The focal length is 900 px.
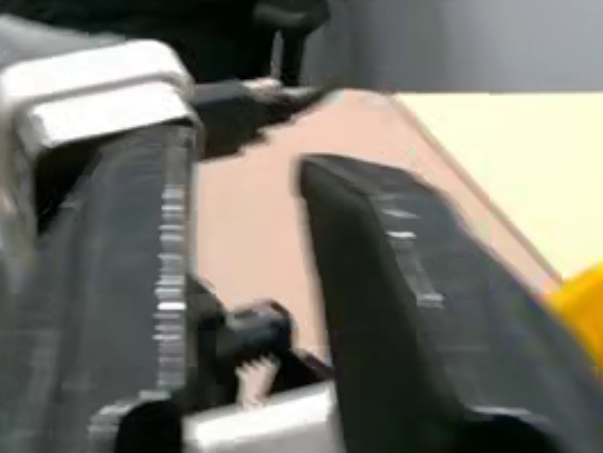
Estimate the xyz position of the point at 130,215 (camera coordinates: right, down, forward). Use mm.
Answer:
(-15, -1, 76)

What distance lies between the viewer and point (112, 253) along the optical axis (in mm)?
71

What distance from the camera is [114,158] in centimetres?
8.5

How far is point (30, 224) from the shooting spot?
0.205 metres

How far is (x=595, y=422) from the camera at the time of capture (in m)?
0.068

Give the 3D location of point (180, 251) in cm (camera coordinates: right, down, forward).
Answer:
(-1.0, 0.2, 7.2)

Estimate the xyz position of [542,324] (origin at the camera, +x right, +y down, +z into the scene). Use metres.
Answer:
(0.018, 0.007, 0.074)

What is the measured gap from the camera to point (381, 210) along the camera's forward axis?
0.083 m

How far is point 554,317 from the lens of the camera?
7.5 cm

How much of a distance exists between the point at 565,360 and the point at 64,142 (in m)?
0.139

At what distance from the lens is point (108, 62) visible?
0.652 feet

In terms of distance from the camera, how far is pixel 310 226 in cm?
10.1

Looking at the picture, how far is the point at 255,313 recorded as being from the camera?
0.740ft
